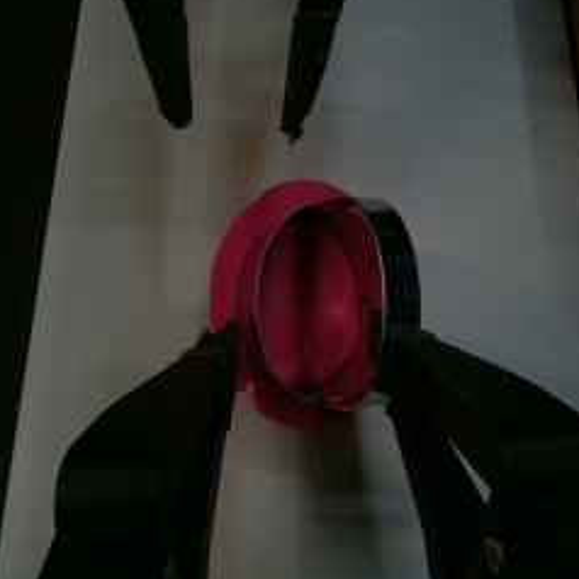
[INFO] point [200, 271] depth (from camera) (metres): 0.18
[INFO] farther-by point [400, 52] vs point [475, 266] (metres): 0.03
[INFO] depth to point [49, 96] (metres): 0.21
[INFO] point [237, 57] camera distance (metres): 0.21
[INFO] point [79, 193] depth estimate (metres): 0.20
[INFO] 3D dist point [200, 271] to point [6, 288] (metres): 0.10
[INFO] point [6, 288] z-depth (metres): 0.19
